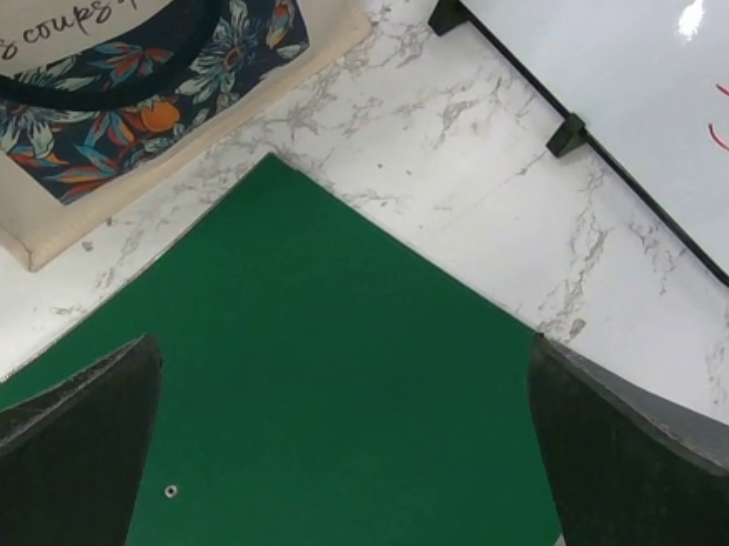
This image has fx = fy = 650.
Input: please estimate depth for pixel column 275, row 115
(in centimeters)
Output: 52.5
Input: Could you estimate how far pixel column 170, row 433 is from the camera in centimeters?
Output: 38.6
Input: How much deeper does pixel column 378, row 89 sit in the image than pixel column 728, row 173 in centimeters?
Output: 12.5
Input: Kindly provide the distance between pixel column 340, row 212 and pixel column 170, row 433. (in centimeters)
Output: 19.5
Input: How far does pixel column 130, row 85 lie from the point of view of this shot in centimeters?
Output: 39.5
